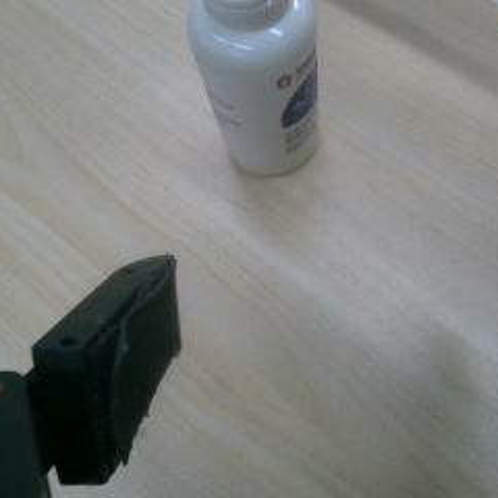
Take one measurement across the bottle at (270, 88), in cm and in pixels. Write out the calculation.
Actual size ≈ 2.8 cm
Endpoints: (206, 88), (316, 88)
Apparent size = 316 − 206 = 110 px
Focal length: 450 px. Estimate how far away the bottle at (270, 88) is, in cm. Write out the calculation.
Distance = focal length × actual size ÷ apparent size = 450 × 2.8 ÷ 110 = 11.5 cm
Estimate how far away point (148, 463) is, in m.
0.115
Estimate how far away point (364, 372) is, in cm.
12.2
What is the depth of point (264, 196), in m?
0.142
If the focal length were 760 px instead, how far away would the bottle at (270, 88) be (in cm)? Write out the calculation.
Distance = focal length × actual size ÷ apparent size = 760 × 2.8 ÷ 110 = 19.3 cm
